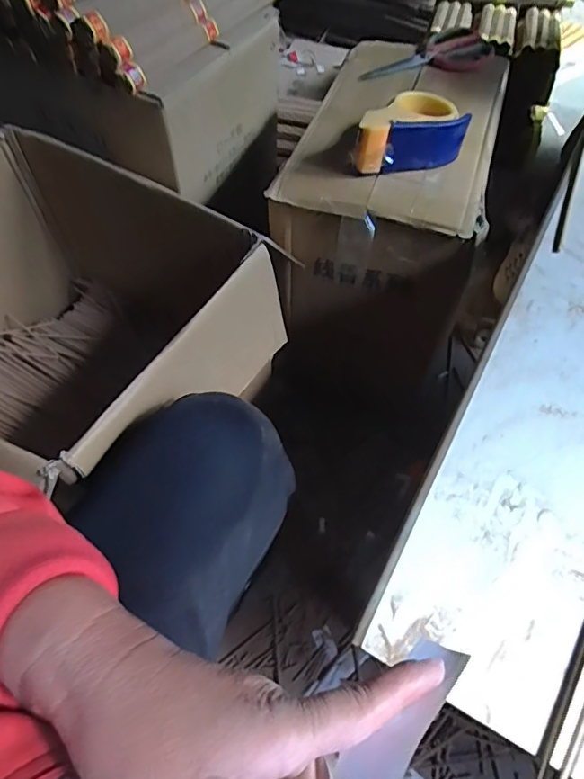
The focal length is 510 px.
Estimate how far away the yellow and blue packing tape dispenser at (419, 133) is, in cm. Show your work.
Edges: (358, 133), (469, 123)
True size across the view ≈ 14.4 cm
Size in the image = √((469 - 358)² + (133 - 123)²) = 111 px
Depth = focal length · true size / size in the image = 510 · 14.4 / 111 = 66.2 cm
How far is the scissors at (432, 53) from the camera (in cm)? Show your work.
Edges: (361, 75), (493, 50)
True size across the view ≈ 20.8 cm
Size in the image = √((493 - 361)² + (75 - 50)²) = 134 px
Depth = focal length · true size / size in the image = 510 · 20.8 / 134 = 79.2 cm
